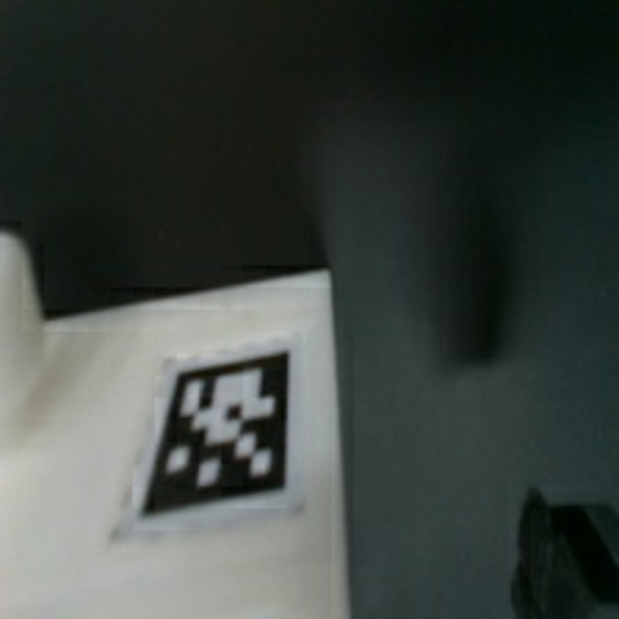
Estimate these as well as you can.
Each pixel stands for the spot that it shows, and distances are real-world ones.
line length the spot at (421, 42) to the spot at (294, 98) = 2.4 centimetres
distance from the black-and-white square tag marker seen at (230, 435) to the spot at (562, 192) = 7.2 centimetres
the black-and-white square tag marker seen at (230, 435) depth value = 8.4 centimetres
the spot at (360, 360) depth (from camera) = 9.8 centimetres
